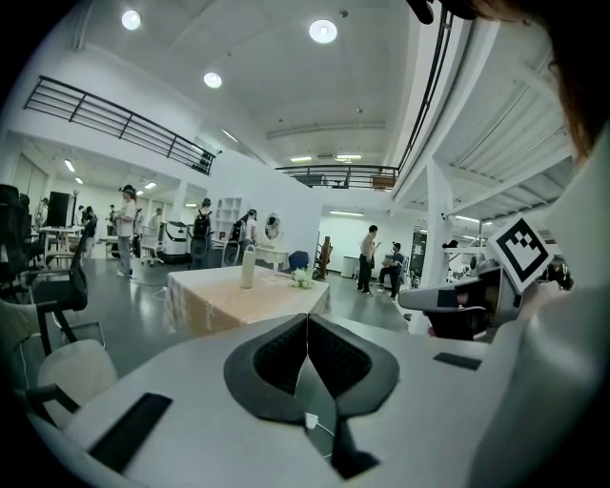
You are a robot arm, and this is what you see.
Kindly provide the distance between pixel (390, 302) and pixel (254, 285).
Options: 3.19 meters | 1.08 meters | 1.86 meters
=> 3.19 meters
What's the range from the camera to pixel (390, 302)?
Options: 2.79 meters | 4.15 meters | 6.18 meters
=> 2.79 meters
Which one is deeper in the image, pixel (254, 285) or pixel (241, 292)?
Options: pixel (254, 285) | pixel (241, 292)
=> pixel (254, 285)
